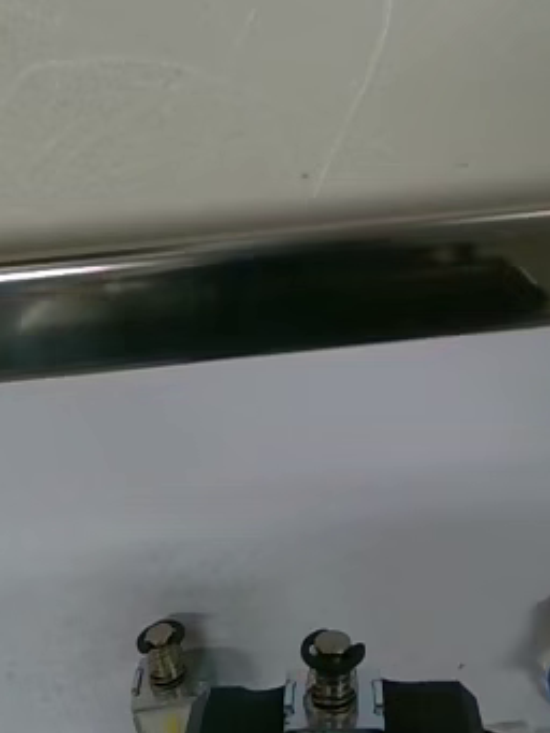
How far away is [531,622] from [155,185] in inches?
3.49

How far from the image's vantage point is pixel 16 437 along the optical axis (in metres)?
0.119

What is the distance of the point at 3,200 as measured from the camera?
0.355ft

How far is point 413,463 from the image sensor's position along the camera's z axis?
0.122m

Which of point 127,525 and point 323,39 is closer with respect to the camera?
point 323,39

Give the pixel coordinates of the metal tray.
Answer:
(368, 295)

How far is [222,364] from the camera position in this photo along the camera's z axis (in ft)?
0.379

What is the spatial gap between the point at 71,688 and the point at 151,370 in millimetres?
56

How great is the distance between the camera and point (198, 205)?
0.356 ft

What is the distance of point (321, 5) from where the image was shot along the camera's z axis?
9.9 cm

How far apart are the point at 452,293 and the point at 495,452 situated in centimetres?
2.7

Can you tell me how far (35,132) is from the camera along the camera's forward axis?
0.344ft

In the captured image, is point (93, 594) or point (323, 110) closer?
point (323, 110)

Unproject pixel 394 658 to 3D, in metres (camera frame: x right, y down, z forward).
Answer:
(0.019, 0.046, 0.136)

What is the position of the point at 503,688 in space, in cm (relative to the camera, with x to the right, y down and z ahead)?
(3.8, 5.3, 13.9)

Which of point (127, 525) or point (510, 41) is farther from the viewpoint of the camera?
point (127, 525)

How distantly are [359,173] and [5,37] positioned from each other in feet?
0.150

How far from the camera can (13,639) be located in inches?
5.23
